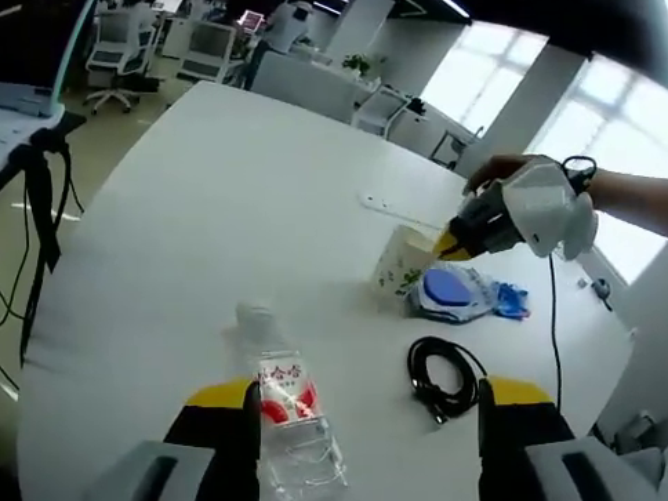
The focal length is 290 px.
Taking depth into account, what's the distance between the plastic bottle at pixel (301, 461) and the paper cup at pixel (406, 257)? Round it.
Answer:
The distance is about 25 cm.
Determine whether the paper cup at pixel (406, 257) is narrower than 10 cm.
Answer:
yes
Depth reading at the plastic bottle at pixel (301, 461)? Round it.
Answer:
Roughly 16 cm from the viewpoint.
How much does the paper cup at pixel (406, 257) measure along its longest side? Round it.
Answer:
10 cm or so.
